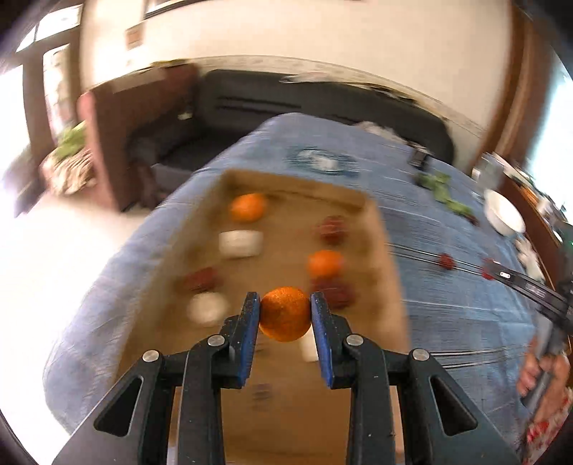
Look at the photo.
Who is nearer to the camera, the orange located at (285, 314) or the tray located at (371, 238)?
orange
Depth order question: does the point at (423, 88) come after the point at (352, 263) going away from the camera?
yes
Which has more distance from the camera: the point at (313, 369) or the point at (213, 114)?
point at (213, 114)
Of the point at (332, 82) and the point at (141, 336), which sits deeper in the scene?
point at (332, 82)
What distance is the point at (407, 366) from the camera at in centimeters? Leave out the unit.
6.2
